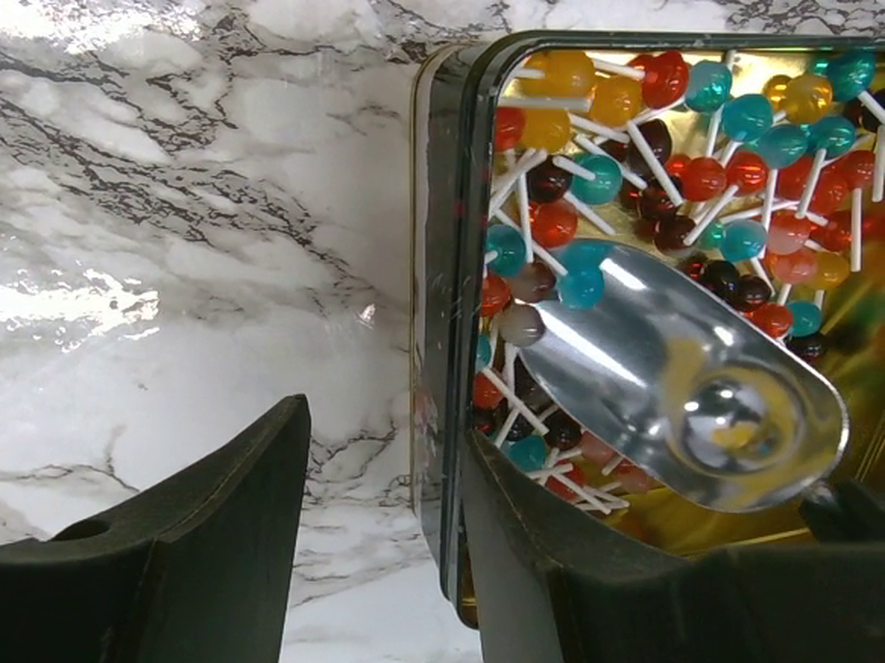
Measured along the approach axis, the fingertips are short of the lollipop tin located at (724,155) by 8.9 cm.
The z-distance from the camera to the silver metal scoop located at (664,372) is 19.1 cm.
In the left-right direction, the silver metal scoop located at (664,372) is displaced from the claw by 9.1 cm right.
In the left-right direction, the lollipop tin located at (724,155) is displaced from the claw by 10.8 cm right.
